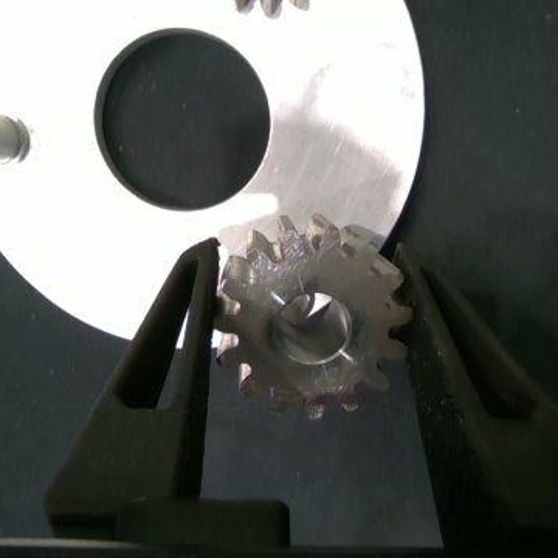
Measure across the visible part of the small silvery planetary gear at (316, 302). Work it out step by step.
Physical size ≈ 3.9 cm
Edges: (302, 399), (328, 222)
Apparent size = sqrt((328 - 302)^2 + (399 - 222)^2) = 179 px
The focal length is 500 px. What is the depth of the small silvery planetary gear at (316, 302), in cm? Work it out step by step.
Distance from the camera = focal length * physical size / apparent size = 500 * 3.9 / 179 = 10.9 cm
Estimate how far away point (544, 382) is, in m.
0.168
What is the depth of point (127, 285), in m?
0.154
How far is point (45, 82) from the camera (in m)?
0.139
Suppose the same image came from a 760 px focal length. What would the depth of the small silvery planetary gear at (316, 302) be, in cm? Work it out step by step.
Distance from the camera = focal length * physical size / apparent size = 760 * 3.9 / 179 = 16.6 cm
